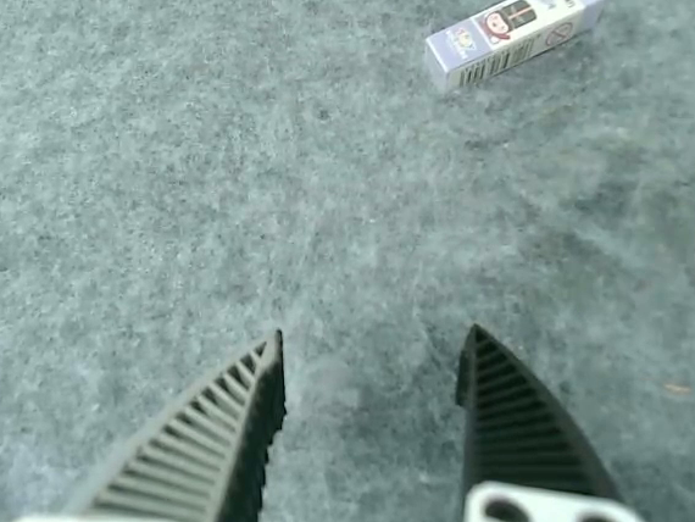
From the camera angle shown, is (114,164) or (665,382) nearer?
(665,382)

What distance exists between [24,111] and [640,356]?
0.805ft

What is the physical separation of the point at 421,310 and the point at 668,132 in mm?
102

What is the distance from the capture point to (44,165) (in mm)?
217

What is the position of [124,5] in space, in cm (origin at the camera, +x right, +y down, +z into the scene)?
(-9.5, -10.8, 23.5)

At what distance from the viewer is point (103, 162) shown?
0.703 feet

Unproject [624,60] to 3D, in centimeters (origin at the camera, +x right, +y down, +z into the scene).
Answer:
(9.8, -7.1, 19.7)

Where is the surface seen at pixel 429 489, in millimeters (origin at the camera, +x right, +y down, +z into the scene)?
(25, 68, 164)

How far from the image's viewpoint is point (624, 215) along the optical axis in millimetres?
180

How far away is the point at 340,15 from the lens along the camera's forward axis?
0.716 ft

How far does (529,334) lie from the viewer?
0.568 ft

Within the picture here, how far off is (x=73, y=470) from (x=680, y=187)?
219 millimetres

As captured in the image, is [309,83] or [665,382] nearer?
[665,382]

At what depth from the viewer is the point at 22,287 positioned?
0.666 feet

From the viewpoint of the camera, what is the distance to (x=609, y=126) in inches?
7.50

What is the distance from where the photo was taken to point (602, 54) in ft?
0.652

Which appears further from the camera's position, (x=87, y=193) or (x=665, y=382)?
(x=87, y=193)

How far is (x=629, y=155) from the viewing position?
0.186 m

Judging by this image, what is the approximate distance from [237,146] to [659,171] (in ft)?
0.482

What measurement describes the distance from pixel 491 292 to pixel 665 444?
6.5cm

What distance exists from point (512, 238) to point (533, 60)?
0.227 feet
